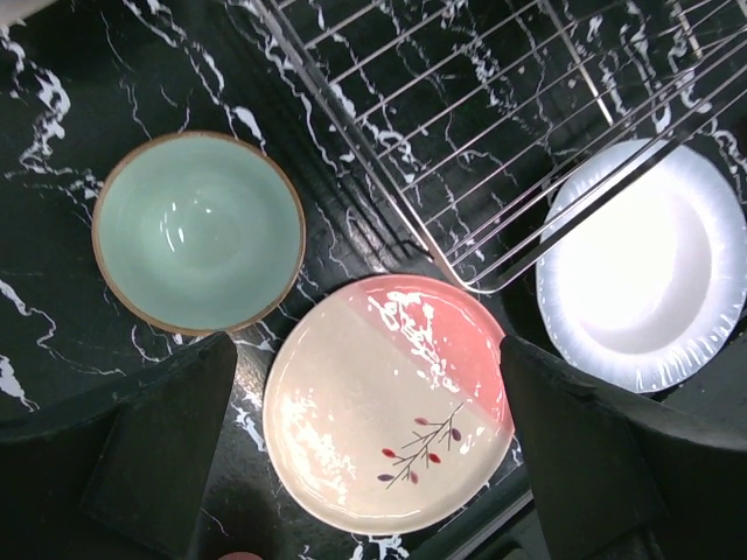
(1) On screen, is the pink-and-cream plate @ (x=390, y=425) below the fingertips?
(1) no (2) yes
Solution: 2
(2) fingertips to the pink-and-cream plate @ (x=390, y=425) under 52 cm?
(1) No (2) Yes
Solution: 2
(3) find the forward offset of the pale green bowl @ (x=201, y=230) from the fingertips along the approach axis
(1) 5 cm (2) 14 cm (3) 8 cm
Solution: 2
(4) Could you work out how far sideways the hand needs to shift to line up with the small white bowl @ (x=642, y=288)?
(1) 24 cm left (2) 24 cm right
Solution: 2
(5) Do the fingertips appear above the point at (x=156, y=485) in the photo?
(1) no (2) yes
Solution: 2
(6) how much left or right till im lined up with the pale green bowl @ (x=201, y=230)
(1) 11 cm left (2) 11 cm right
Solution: 1
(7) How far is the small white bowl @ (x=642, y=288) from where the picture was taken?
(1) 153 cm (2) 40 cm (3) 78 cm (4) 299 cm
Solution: 2
